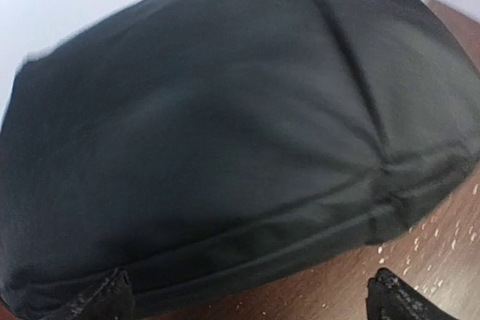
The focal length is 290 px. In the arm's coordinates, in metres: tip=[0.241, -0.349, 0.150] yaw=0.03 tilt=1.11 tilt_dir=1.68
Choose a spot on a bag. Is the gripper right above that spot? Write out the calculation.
Bag: pixel (269, 117)
Where the gripper would land: (277, 314)
Gap right in the image ≈ 0.009 m (measured parallel to the ground, though from here the point appears left of the landing spot)
Gap up in the image ≈ 0.077 m
Image right, in the arm's axes = (cos(yaw), sin(yaw)) = (cos(0.03), sin(0.03)) = (1.000, 0.030)
Image up, in the arm's axes = (-sin(yaw), cos(yaw)) = (-0.030, 1.000)
Move = gap right * image right + gap up * image up = 0.009 * (1.000, 0.030) + 0.077 * (-0.030, 1.000) = (0.007, 0.077) m
New position = tip + move = (0.241, -0.349) + (0.007, 0.077) = (0.248, -0.272) m
Length of the move = sqrt(0.007^2 + 0.077^2) = 0.077 m
Lined up (within 0.02 m)? 0.077 >= 0.02, so no
